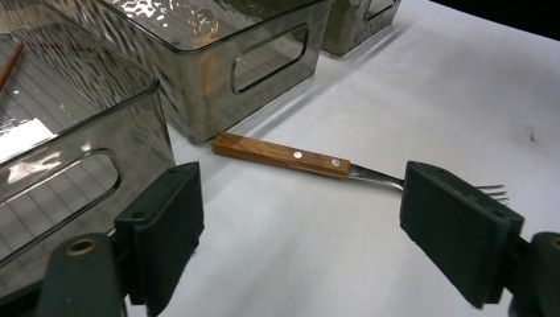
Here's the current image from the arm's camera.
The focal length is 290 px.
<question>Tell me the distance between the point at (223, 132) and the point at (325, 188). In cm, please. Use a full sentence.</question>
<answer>Taking depth into account, the point at (223, 132) and the point at (325, 188) are 8.3 cm apart.</answer>
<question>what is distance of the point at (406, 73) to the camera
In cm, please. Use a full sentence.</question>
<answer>Seen from the camera, the point at (406, 73) lies at a depth of 31.3 cm.</answer>
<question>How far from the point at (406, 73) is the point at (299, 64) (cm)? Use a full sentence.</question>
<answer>Measured point to point, the point at (299, 64) and the point at (406, 73) are 13.7 cm apart.</answer>
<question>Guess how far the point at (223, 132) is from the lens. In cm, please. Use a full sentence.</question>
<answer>The distance from the camera to the point at (223, 132) is 21.0 cm.</answer>
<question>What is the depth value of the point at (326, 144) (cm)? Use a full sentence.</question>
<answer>From the lens, the point at (326, 144) is about 22.8 cm away.</answer>
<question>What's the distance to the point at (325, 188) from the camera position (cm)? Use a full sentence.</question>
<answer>Looking through the camera, the point at (325, 188) is about 20.0 cm away.</answer>
